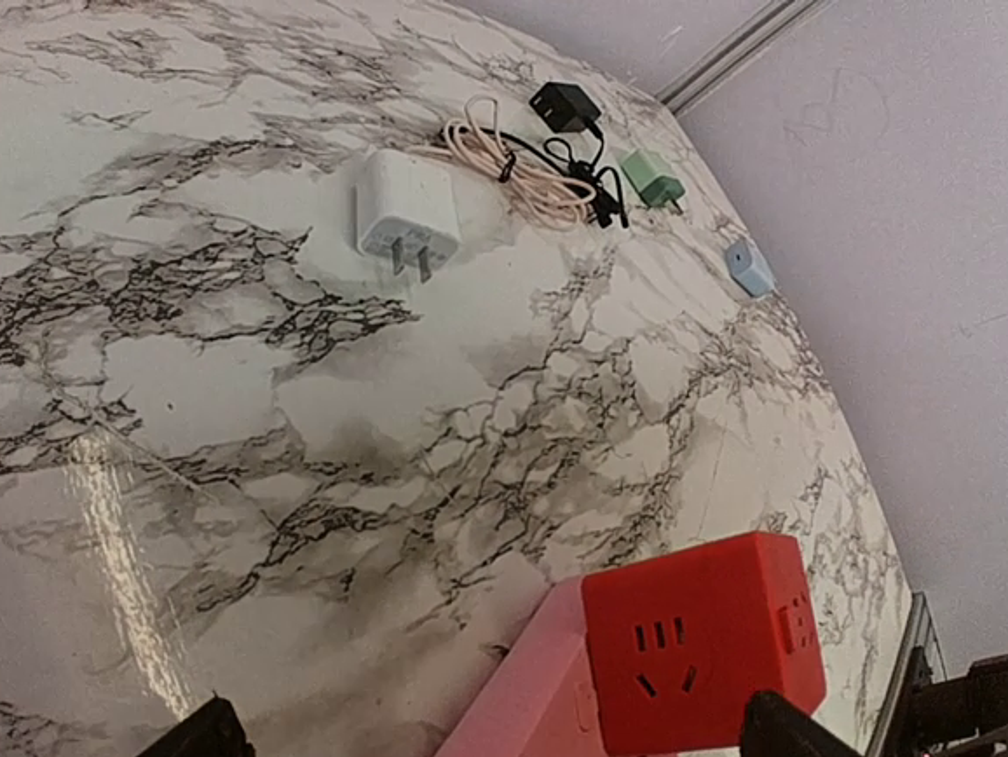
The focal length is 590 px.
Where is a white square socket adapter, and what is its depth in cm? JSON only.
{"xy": [408, 225], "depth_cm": 22.3}
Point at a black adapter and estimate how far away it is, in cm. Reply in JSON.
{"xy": [564, 105], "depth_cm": 39.2}
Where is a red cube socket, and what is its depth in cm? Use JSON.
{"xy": [694, 628], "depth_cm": 15.1}
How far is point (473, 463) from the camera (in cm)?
22.6
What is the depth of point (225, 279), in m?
0.189
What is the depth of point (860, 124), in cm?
54.5
